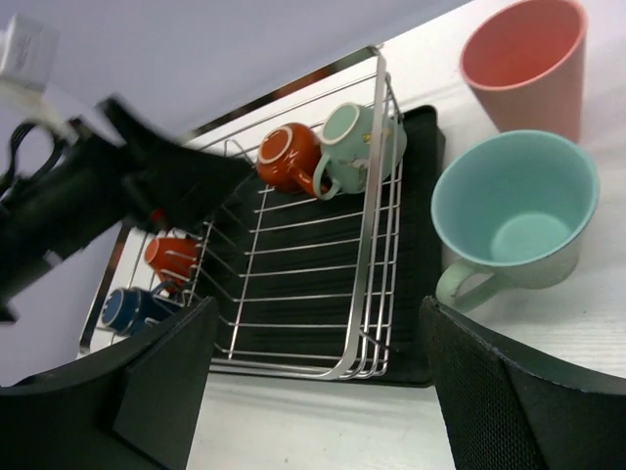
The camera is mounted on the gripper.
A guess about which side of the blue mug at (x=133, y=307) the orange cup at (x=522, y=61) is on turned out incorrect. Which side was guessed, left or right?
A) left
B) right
A
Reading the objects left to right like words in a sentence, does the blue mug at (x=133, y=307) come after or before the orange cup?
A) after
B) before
B
